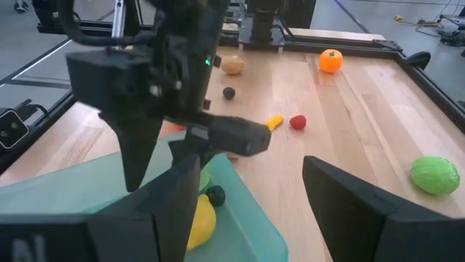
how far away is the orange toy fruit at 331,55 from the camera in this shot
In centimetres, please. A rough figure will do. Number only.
53

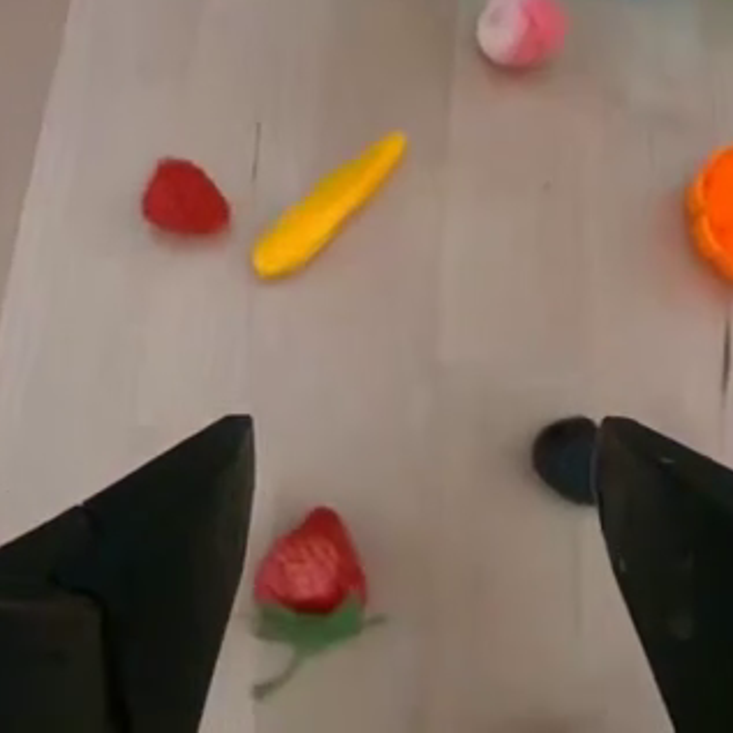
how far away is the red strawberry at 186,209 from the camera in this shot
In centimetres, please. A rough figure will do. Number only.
23

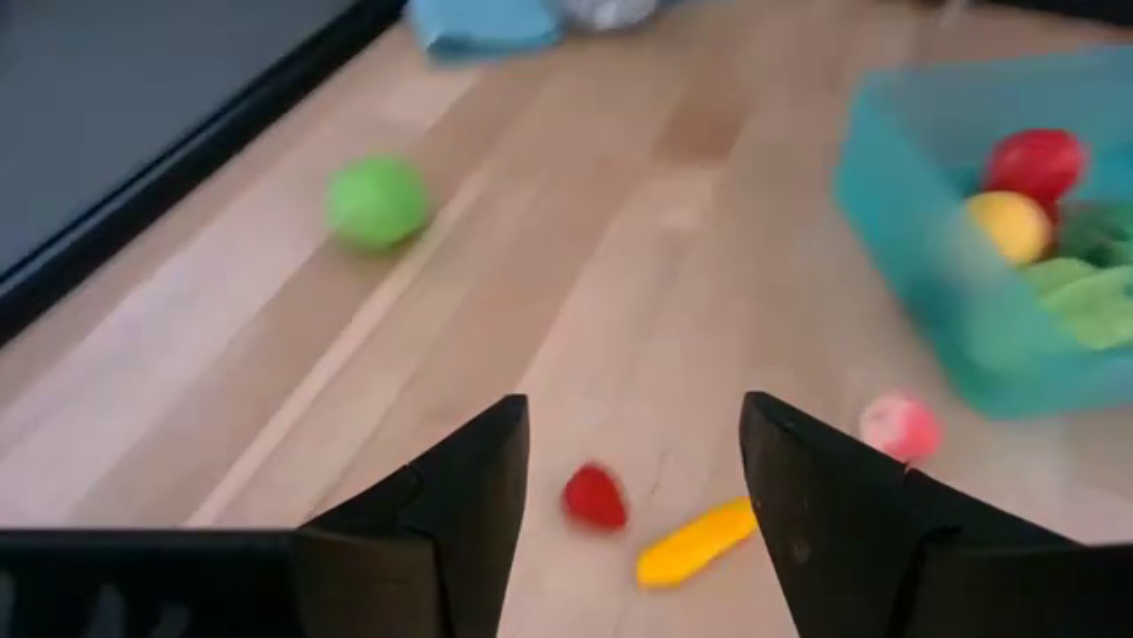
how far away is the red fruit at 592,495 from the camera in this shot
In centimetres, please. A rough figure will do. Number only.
22

